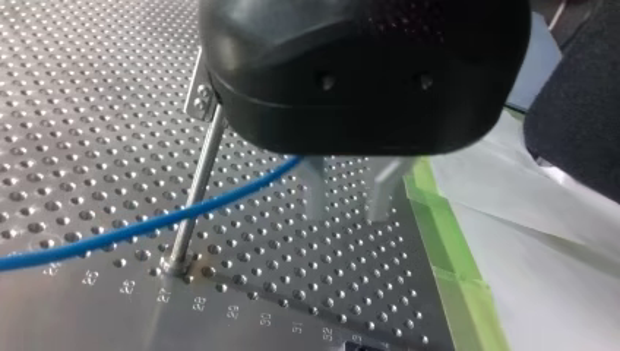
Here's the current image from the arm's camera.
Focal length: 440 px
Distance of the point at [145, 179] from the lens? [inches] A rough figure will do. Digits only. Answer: 13
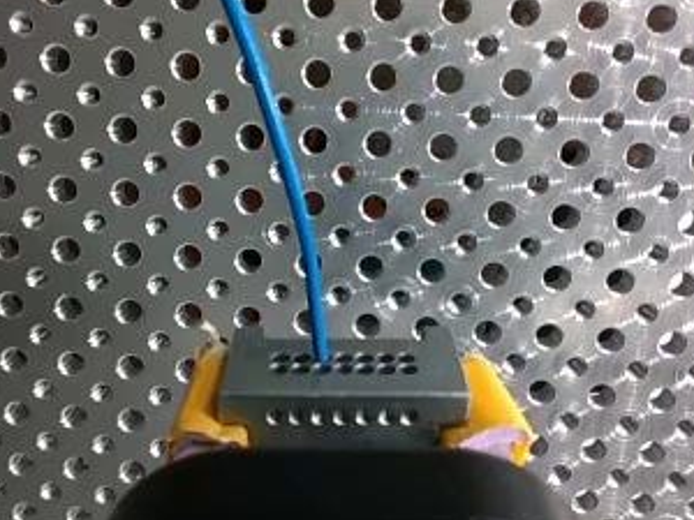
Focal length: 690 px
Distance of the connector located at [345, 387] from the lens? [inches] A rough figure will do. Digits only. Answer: 5
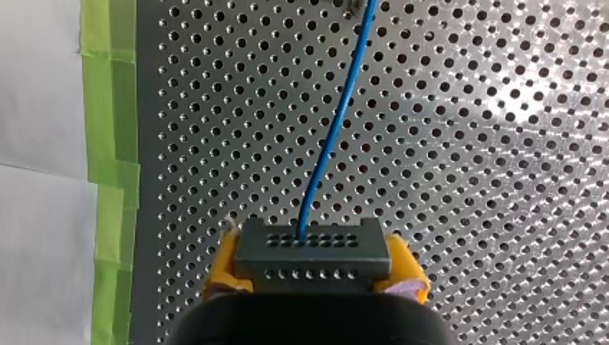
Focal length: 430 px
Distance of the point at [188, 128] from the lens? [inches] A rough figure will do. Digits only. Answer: 16
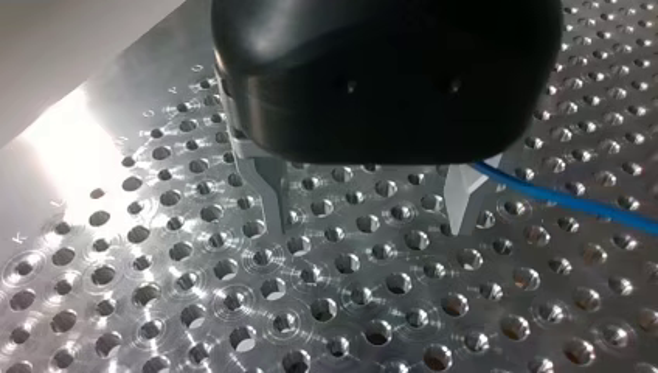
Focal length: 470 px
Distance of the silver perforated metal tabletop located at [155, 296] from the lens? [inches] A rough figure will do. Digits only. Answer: 7
